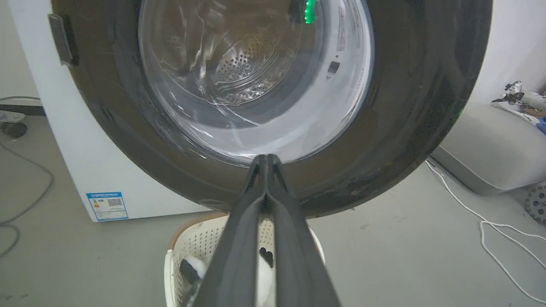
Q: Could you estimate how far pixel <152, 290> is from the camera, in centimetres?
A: around 46.0cm
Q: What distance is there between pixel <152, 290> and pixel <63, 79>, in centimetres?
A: around 45.8cm
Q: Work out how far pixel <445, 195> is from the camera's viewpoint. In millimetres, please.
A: around 1028mm
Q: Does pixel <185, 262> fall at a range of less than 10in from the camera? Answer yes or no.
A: no
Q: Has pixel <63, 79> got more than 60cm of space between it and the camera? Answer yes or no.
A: no
